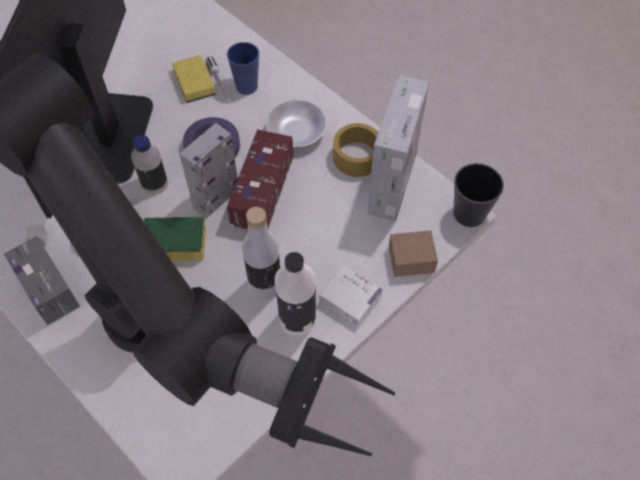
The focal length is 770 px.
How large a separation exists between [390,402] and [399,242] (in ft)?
2.685

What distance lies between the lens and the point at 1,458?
1.985m

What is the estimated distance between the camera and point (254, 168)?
4.689ft

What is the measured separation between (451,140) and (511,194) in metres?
0.274

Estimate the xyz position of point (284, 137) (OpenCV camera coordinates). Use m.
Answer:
(-0.068, -0.196, 1.467)

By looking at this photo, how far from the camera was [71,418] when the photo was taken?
6.693ft

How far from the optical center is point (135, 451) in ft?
4.014

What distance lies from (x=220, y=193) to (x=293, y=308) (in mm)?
316

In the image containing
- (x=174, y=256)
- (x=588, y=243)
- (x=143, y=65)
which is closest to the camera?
(x=174, y=256)

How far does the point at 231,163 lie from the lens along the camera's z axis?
1402 millimetres

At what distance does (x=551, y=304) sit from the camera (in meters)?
2.214

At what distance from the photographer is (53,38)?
126.8cm

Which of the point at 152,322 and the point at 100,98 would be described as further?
the point at 100,98

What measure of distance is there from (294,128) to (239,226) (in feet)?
0.840

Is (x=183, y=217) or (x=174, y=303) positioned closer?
(x=174, y=303)

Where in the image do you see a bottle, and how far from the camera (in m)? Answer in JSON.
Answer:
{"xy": [149, 166], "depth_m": 1.402}

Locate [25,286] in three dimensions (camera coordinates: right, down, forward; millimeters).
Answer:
(-499, 79, 1297)

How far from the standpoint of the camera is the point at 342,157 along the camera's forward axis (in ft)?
4.807
